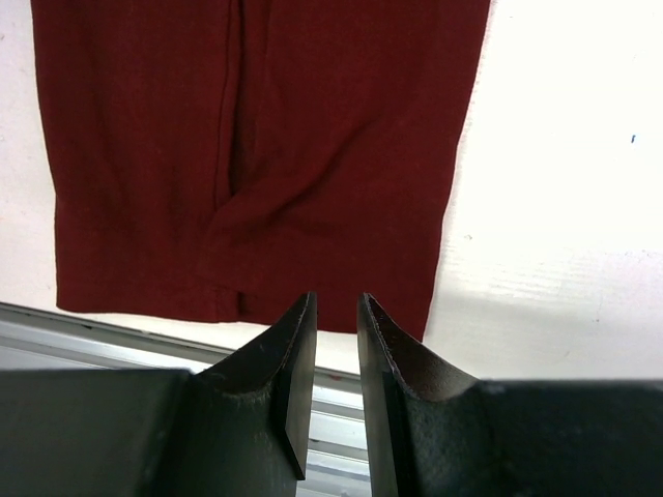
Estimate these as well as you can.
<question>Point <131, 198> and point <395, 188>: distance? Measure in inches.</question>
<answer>6.0</answer>
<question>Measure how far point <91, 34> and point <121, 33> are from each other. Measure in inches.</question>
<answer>0.7</answer>
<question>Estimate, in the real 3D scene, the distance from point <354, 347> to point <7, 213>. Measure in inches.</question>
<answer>9.2</answer>
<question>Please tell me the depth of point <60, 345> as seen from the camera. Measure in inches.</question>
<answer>10.7</answer>
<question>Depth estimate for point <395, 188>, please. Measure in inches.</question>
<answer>8.6</answer>
